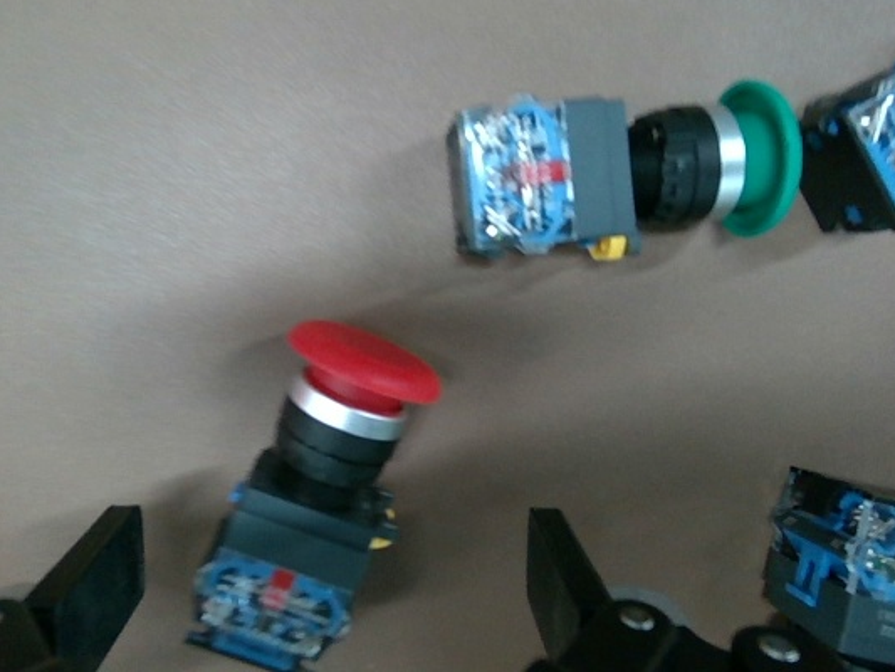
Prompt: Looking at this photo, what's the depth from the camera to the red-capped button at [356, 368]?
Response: About 14.3 cm.

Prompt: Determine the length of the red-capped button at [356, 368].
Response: About 3.5 cm.

